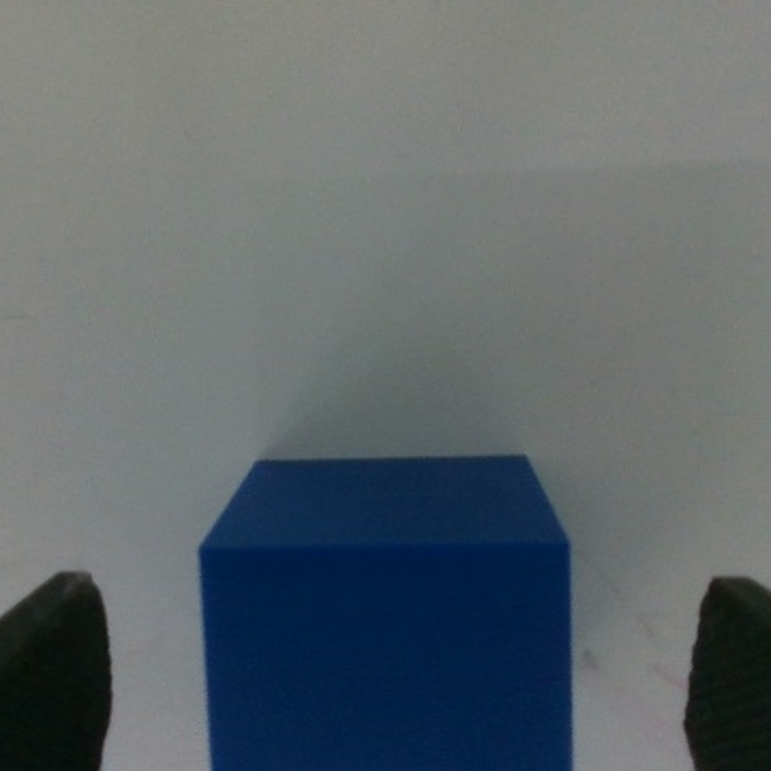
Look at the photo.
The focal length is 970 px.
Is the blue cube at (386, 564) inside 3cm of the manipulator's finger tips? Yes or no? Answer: Yes
